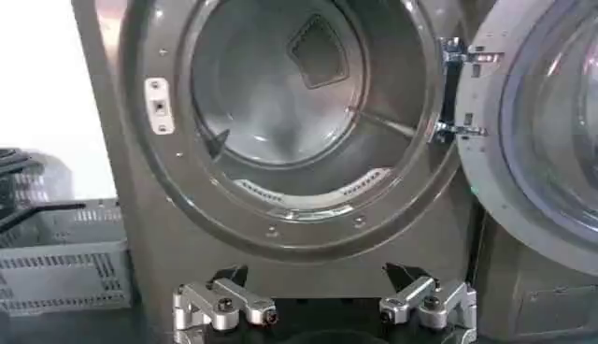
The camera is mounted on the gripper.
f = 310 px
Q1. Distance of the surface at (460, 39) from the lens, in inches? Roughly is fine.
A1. Approximately 13 inches.

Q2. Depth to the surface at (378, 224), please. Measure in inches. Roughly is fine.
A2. Somewhere near 15 inches.

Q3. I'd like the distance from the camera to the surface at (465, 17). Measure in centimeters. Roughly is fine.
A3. Maybe 32 centimeters.

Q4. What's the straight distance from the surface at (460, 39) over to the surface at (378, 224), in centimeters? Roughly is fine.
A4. Estimated: 22 centimeters.

